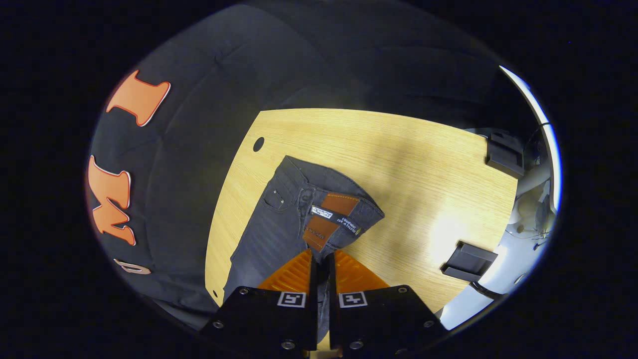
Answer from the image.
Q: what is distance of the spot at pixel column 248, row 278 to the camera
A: Its depth is about 29.2 centimetres.
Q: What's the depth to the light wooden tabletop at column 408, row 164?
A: 20.5 centimetres.
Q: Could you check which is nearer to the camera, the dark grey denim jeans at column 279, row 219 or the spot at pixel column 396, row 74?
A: the dark grey denim jeans at column 279, row 219
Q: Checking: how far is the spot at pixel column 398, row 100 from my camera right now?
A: About 64.5 centimetres from the camera.
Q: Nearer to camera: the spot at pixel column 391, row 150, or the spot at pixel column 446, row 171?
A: I'd say the spot at pixel column 446, row 171.
